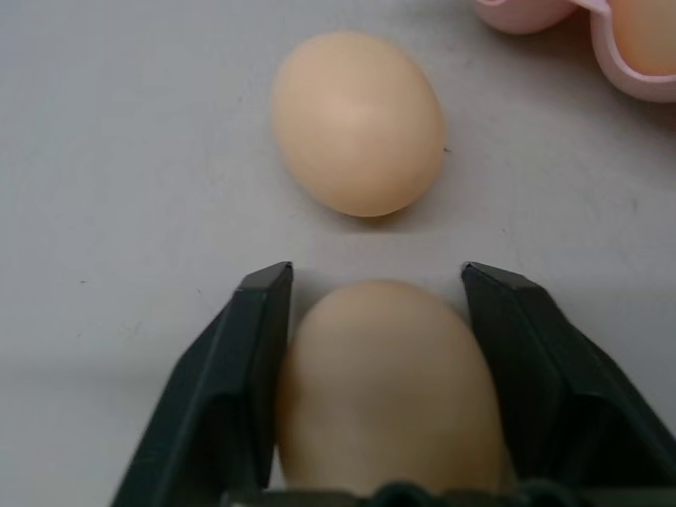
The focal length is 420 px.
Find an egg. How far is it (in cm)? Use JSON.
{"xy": [360, 126], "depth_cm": 8.2}
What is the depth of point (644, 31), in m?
0.088
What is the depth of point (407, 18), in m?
0.133
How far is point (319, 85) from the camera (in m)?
0.086
